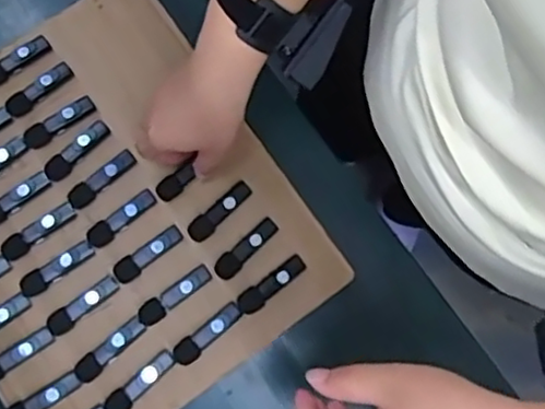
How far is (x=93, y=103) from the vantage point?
2.002 ft

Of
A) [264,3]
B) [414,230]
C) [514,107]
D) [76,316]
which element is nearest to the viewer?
[514,107]

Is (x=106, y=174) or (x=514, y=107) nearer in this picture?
(x=514, y=107)

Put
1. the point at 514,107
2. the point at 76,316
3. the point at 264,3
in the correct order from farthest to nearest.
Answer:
the point at 76,316, the point at 264,3, the point at 514,107

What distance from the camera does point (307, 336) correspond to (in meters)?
0.612

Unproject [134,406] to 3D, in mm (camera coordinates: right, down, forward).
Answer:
(-111, 162, 574)

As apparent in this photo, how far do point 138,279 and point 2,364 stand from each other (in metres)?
0.124

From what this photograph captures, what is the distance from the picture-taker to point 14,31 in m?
0.647

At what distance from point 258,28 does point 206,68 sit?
58 millimetres

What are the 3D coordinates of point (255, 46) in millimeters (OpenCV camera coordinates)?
(-12, -109, 473)

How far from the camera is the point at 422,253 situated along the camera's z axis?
1306 mm

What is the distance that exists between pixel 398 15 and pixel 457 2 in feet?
0.304

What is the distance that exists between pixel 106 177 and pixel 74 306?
0.361ft

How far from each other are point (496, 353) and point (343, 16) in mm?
914

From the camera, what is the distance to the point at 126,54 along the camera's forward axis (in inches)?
24.48

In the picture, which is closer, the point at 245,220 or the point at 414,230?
the point at 245,220

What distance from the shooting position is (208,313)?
0.586 meters

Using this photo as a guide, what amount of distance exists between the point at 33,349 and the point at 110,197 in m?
0.137

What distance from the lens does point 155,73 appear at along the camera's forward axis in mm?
623

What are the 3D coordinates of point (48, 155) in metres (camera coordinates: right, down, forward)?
(-0.196, -0.043, 0.602)

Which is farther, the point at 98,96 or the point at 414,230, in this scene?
the point at 414,230

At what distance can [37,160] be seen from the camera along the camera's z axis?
60.1cm

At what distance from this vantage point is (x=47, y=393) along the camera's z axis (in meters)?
0.565
